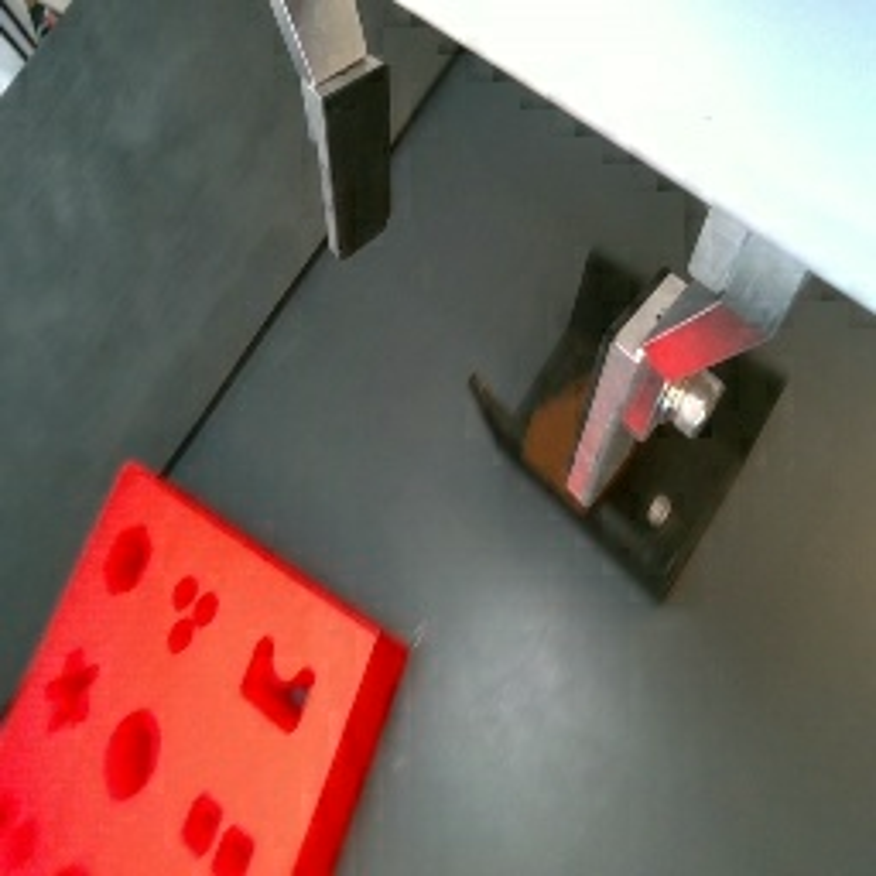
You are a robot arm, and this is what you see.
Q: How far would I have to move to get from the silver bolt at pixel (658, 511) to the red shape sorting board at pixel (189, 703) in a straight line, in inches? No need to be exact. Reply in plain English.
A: The distance of the silver bolt at pixel (658, 511) from the red shape sorting board at pixel (189, 703) is about 11 inches.
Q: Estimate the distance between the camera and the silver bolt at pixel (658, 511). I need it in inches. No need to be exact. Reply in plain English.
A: Looking through the camera, the silver bolt at pixel (658, 511) is about 12 inches away.
